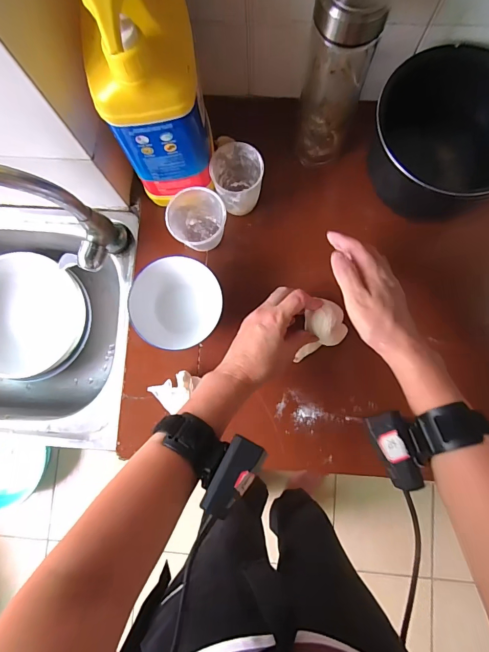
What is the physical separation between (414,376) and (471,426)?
0.190ft

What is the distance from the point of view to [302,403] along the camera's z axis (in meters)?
0.473

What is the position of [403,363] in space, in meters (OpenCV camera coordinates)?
(0.147, 0.035, 0.347)

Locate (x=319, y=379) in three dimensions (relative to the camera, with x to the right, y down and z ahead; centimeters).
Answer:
(9.5, 6.8, 47.5)

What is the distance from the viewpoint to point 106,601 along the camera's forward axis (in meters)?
0.246

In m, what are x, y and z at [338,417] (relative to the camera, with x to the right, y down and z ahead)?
(0.117, 0.114, 0.468)

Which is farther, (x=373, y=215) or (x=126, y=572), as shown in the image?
(x=373, y=215)

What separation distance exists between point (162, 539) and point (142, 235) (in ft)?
1.213

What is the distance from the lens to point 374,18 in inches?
12.54

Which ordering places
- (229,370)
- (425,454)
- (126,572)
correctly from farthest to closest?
(229,370), (425,454), (126,572)

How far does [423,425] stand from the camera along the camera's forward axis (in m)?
0.335

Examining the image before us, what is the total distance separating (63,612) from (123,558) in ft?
0.162

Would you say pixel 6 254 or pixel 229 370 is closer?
pixel 229 370

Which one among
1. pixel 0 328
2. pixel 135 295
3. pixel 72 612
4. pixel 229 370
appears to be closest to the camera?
pixel 72 612

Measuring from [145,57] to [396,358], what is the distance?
329mm

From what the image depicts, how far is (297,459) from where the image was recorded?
0.462 metres

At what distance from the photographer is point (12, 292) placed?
0.612 meters

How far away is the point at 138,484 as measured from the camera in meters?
0.303

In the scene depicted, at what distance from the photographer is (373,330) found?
36.1cm

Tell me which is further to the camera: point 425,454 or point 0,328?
point 0,328

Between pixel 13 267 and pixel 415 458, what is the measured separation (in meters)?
0.634

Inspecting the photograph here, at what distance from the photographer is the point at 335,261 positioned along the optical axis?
0.390 m

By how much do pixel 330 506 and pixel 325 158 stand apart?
3.477ft
